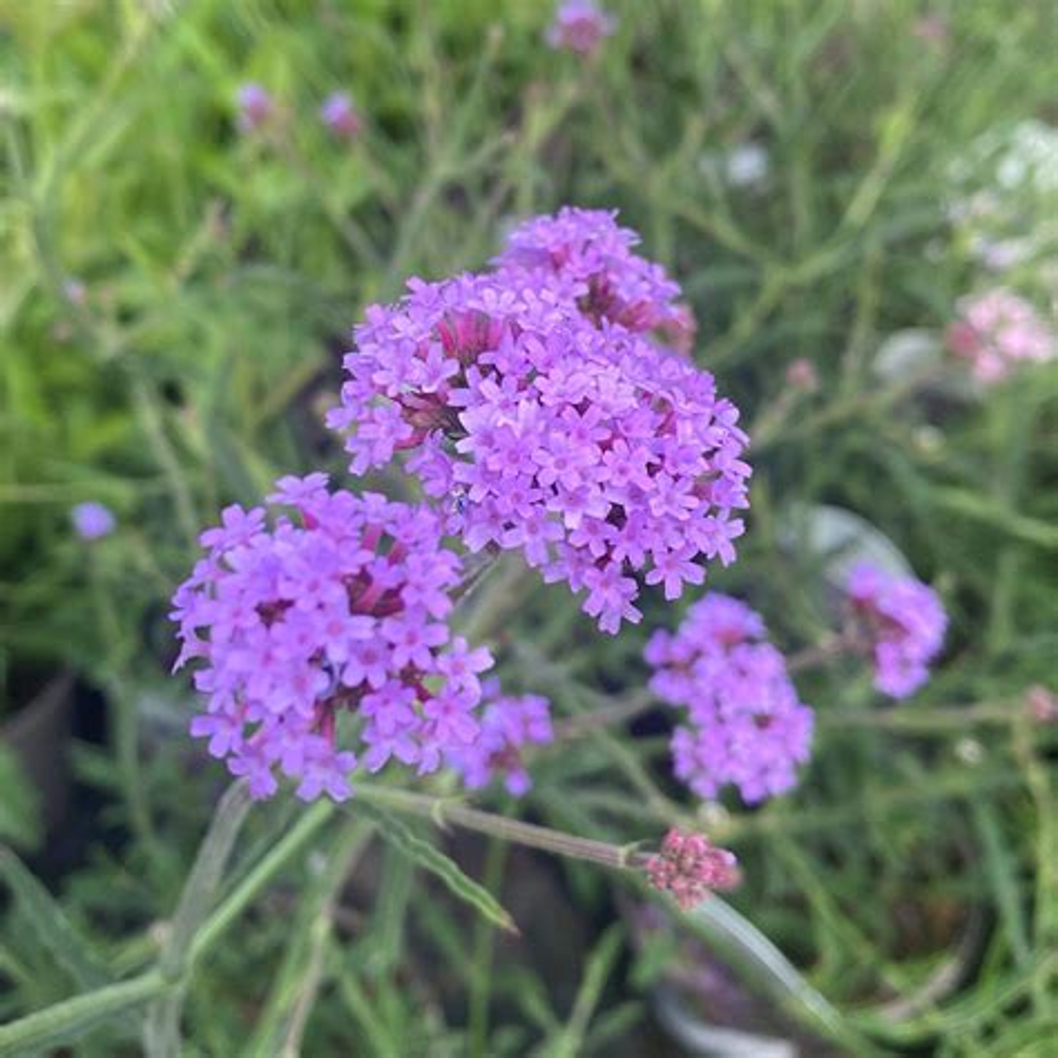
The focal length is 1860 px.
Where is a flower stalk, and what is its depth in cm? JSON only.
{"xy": [505, 826], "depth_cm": 24.3}
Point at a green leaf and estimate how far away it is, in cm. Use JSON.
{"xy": [438, 867], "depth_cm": 23.6}
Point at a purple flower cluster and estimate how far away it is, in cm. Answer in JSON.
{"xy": [556, 416], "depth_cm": 21.5}
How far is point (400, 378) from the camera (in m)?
0.223
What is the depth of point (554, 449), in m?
0.213
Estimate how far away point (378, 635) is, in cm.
21.5
